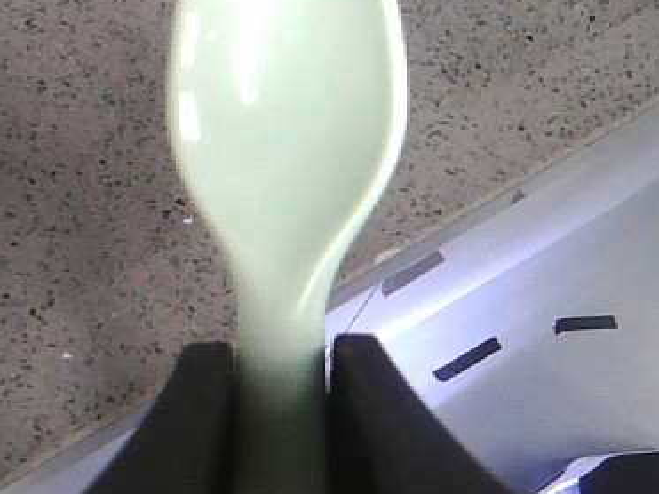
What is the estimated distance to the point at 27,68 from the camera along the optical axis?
28.2 cm

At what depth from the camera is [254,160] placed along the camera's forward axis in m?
0.120

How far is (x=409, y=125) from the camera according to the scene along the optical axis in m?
0.289

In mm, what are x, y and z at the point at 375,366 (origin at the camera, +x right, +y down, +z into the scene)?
(5, 15, 109)

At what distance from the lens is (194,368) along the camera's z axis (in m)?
0.106

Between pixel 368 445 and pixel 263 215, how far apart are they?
0.127ft

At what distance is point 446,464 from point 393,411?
11 mm

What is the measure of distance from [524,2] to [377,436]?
0.244 metres

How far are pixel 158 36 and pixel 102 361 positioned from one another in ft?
0.358

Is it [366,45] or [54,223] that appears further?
[54,223]

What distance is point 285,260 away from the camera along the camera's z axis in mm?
117

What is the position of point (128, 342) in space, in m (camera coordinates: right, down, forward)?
(-0.060, 0.029, 0.263)

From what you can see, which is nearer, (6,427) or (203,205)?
(203,205)

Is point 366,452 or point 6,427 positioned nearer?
point 366,452

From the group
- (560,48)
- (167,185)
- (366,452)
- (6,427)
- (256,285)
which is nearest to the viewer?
(366,452)

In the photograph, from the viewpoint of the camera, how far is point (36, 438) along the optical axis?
0.831ft

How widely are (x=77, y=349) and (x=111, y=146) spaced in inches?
2.56

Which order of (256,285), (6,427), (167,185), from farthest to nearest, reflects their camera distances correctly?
(167,185), (6,427), (256,285)

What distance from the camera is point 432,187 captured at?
0.284m

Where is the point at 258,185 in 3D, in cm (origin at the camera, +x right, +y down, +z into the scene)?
(-1.0, -0.8, 12.0)

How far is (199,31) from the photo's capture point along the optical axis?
0.391 ft

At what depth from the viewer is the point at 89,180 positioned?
27.4 cm

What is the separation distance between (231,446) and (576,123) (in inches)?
8.71
